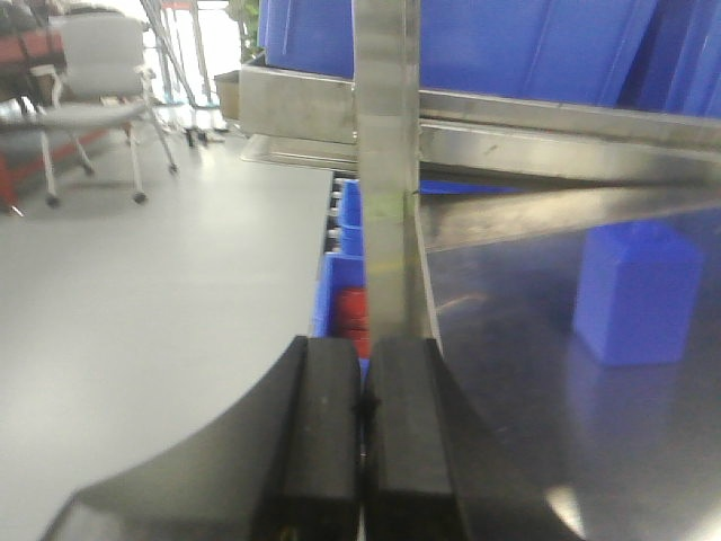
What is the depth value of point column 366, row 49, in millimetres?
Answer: 528 mm
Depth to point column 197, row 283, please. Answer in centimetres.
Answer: 195.3 cm
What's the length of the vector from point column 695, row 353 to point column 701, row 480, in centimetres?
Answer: 10.4 cm
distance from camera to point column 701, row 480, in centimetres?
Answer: 25.0 cm
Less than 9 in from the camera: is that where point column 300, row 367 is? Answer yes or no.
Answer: yes
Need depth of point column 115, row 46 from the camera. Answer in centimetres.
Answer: 272.4 cm
